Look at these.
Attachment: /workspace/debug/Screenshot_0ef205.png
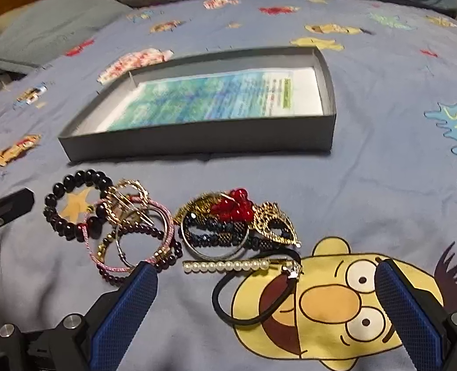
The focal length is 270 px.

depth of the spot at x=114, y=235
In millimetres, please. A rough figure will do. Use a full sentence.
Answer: In camera coordinates, the spot at x=114, y=235 has a depth of 205 mm.
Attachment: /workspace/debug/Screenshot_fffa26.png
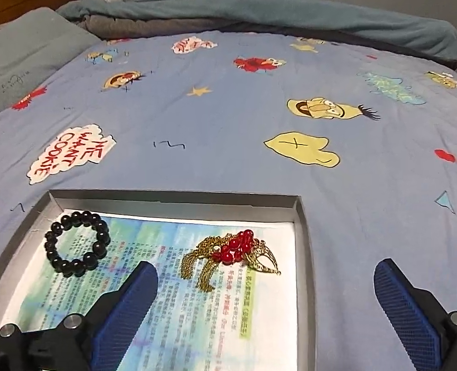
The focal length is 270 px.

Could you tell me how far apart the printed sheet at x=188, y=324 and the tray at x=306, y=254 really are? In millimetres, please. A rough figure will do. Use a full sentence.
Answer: In the real scene, the printed sheet at x=188, y=324 and the tray at x=306, y=254 are separated by 106 mm, point to point.
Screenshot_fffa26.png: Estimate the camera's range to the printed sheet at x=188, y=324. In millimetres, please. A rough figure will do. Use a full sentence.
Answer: The printed sheet at x=188, y=324 lies at roughly 187 mm from the camera.
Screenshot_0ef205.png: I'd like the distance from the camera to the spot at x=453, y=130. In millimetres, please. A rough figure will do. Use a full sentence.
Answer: The distance between the lens and the spot at x=453, y=130 is 214 mm.
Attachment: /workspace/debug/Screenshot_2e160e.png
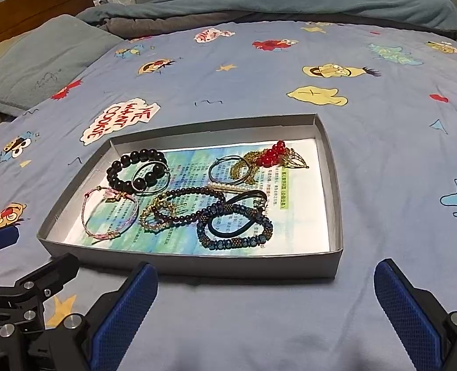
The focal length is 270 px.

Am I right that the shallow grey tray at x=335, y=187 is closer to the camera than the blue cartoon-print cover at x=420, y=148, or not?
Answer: Yes.
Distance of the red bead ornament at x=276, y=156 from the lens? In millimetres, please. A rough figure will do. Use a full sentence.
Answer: From where the picture was taken, the red bead ornament at x=276, y=156 is about 298 mm away.
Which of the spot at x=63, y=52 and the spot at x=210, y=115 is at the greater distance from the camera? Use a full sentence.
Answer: Of the spot at x=63, y=52 and the spot at x=210, y=115, the more distant from the viewpoint is the spot at x=63, y=52.
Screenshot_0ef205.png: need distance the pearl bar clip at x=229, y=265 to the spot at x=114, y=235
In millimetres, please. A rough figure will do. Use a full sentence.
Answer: In the real scene, the pearl bar clip at x=229, y=265 and the spot at x=114, y=235 are separated by 101 mm, point to point.
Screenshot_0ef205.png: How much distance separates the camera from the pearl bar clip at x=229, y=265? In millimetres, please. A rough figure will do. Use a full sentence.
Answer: In camera coordinates, the pearl bar clip at x=229, y=265 has a depth of 171 mm.
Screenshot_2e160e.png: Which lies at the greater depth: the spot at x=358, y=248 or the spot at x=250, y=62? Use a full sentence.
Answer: Between the spot at x=358, y=248 and the spot at x=250, y=62, the one lying at greater depth is the spot at x=250, y=62.
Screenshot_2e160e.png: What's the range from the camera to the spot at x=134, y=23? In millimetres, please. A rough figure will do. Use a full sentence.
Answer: From the lens, the spot at x=134, y=23 is about 1083 mm away.
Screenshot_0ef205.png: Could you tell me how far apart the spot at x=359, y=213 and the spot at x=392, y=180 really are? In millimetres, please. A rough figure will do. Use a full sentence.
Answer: The distance of the spot at x=359, y=213 from the spot at x=392, y=180 is about 48 mm.
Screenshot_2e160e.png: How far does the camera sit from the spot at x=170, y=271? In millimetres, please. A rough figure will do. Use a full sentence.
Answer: The spot at x=170, y=271 has a depth from the camera of 208 mm.
